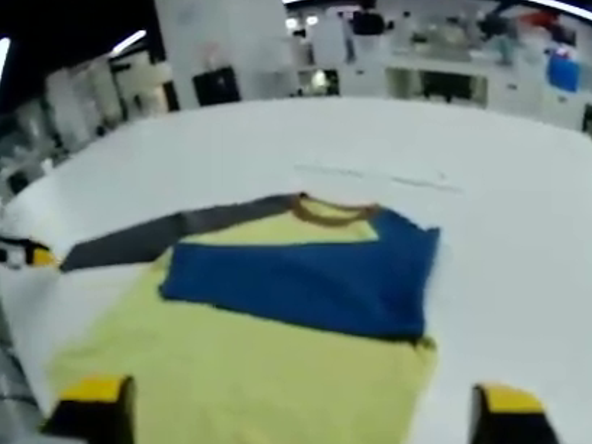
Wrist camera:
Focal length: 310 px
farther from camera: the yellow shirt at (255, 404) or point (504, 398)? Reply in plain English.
Depth comparison of the yellow shirt at (255, 404) and point (504, 398): the farther is the yellow shirt at (255, 404).
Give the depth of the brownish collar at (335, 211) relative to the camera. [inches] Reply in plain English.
The distance from the camera to the brownish collar at (335, 211) is 16.7 in.
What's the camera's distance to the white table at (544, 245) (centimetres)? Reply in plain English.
Seen from the camera, the white table at (544, 245) lies at a depth of 30.1 cm.
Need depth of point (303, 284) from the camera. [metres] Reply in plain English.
In camera coordinates, point (303, 284) has a depth of 0.316 m.
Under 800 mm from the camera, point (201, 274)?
yes
